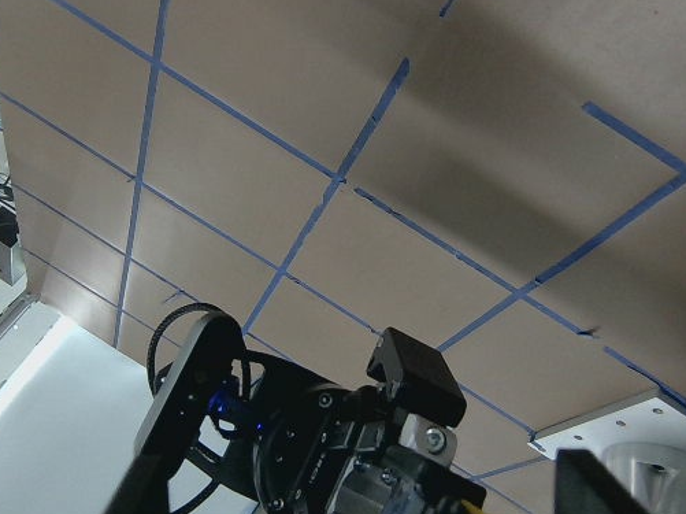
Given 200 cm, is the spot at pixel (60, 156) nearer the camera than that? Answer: Yes
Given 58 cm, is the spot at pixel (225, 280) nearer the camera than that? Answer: No
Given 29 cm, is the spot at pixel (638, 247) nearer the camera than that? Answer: No
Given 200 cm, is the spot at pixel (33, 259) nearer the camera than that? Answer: Yes
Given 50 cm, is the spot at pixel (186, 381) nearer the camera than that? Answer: Yes
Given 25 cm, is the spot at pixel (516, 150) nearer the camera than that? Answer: No
